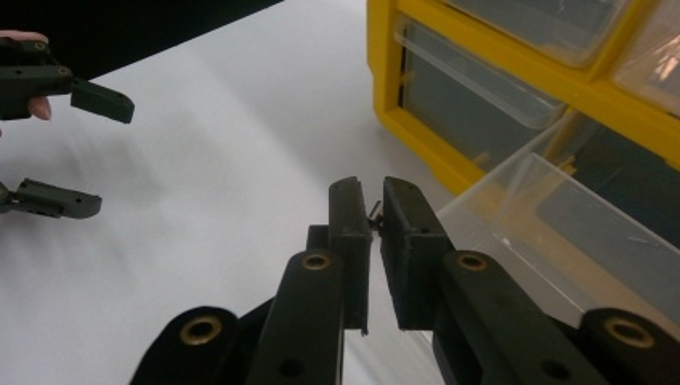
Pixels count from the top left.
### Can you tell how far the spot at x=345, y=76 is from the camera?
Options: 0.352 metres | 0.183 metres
0.352 metres

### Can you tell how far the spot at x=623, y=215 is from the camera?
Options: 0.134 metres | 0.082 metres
0.134 metres

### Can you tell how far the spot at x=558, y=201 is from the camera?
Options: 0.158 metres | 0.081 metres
0.158 metres

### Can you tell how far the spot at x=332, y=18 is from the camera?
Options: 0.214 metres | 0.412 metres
0.412 metres

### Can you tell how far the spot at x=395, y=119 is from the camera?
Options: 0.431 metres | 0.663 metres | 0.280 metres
0.280 metres

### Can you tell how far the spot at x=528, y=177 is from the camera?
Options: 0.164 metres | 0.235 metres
0.164 metres

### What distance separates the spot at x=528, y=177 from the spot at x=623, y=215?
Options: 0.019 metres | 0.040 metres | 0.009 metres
0.040 metres

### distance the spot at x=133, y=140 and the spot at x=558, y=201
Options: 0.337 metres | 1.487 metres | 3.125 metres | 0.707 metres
0.337 metres

